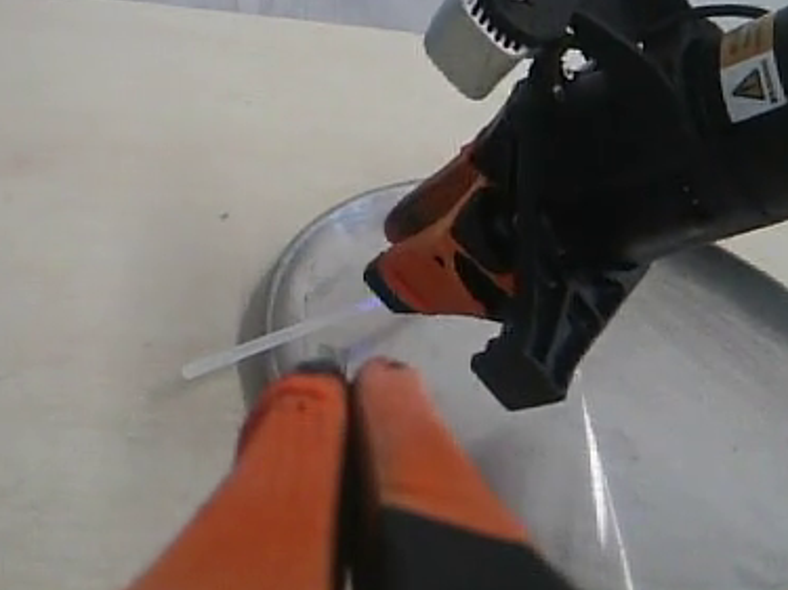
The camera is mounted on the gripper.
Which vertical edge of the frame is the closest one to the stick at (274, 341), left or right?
Left
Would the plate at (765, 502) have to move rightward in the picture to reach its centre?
No
